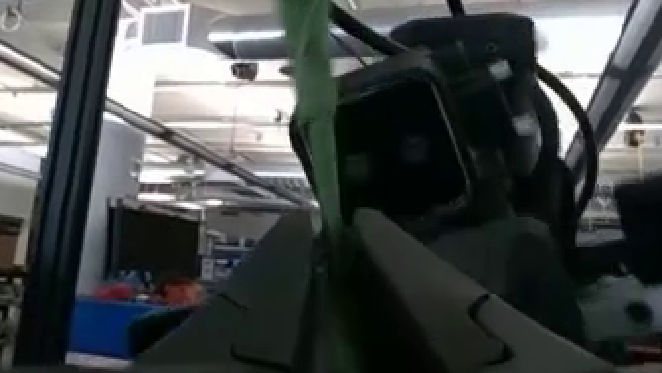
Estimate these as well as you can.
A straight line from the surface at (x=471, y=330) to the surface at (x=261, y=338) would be 0.021 meters long.
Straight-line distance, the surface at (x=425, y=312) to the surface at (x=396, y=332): 0.007 meters.
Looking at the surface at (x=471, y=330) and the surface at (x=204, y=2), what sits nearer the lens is the surface at (x=471, y=330).
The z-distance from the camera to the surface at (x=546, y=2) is 3.047 meters.
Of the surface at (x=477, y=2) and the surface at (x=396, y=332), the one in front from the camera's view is the surface at (x=396, y=332).
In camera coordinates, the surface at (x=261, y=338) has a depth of 0.064 meters.
